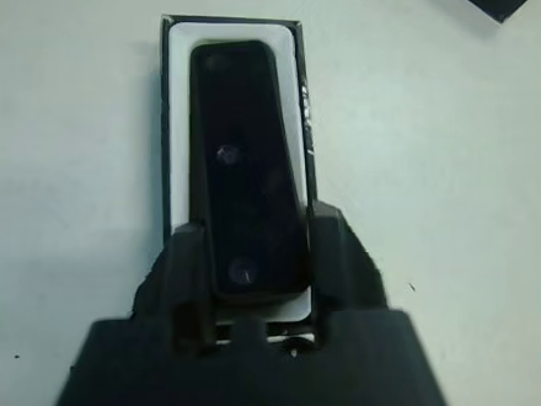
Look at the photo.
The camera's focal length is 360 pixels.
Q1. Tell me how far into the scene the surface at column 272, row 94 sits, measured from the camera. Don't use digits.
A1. Twelve centimetres

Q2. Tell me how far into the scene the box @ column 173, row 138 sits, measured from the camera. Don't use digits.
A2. Twelve centimetres

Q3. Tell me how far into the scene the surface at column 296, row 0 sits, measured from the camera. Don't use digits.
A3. Sixteen centimetres

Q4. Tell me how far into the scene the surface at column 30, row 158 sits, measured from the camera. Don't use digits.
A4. Thirteen centimetres

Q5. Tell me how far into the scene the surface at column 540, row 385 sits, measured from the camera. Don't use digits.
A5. Fourteen centimetres

